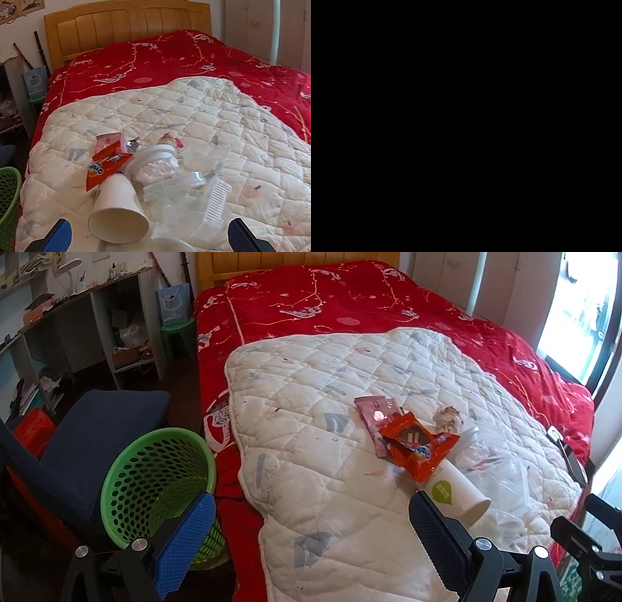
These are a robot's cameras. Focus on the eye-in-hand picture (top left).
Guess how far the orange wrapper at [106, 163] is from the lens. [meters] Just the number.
0.274
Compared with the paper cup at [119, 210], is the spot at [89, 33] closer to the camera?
No
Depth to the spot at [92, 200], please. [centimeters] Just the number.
28.0
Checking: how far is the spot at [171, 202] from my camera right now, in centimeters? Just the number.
28.0
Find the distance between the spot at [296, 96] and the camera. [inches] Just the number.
32.5
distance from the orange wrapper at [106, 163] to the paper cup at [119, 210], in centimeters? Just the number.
9.2
